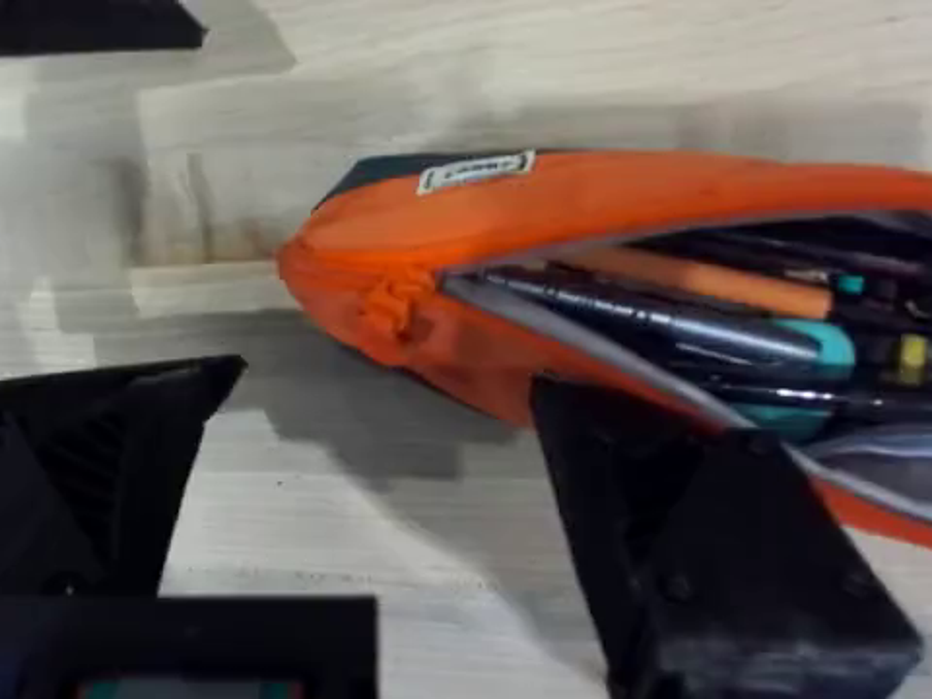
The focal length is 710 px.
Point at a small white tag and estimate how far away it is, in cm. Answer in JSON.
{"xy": [509, 164], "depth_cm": 22.5}
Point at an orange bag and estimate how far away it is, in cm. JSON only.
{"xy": [428, 214], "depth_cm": 21.0}
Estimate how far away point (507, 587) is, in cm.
29.1
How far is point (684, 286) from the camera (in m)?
0.23
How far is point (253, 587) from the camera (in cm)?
32.0
